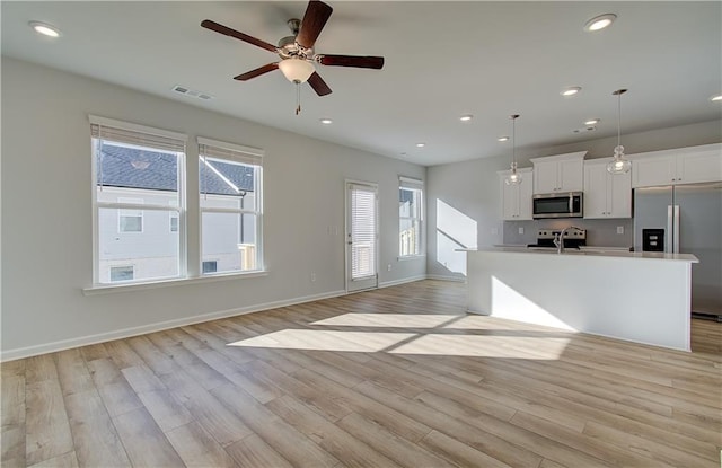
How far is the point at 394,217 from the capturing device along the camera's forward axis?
24.0 feet

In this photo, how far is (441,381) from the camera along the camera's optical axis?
8.68 ft

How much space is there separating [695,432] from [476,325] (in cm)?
227

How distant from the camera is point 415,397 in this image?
240cm

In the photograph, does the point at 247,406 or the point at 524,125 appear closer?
the point at 247,406

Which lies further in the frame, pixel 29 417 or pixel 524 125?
pixel 524 125

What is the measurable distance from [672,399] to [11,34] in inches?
229

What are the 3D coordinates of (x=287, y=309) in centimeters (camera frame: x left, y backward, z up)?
(113, -504, -116)

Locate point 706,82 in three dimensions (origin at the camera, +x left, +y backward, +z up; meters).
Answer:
(-3.70, -3.52, 1.62)

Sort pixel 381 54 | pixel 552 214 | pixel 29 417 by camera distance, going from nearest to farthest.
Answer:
pixel 29 417 < pixel 381 54 < pixel 552 214

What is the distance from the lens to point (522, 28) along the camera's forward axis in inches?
101

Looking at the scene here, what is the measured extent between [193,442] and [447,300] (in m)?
4.44

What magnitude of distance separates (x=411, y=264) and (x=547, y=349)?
4493 millimetres

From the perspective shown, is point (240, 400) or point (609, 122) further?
point (609, 122)

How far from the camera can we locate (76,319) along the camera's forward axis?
3424mm

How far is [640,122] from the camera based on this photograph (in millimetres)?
4832

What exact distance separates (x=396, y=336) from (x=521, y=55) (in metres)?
3.06

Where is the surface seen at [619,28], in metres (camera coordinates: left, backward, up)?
(-2.01, -2.56, 1.60)

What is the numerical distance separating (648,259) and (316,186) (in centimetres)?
455

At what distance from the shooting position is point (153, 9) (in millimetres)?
2365

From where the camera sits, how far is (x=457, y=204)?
7.65 meters

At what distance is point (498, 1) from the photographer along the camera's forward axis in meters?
2.25

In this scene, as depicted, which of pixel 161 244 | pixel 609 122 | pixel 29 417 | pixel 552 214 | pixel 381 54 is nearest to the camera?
pixel 29 417
